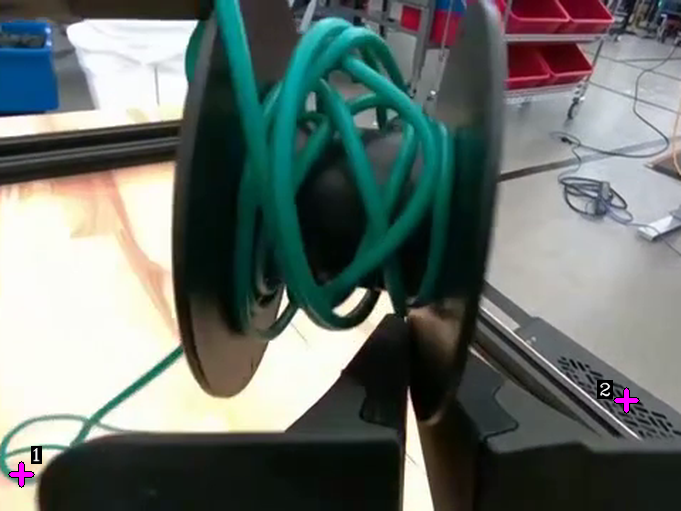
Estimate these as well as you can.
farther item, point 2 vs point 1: point 2
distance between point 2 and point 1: 592 mm
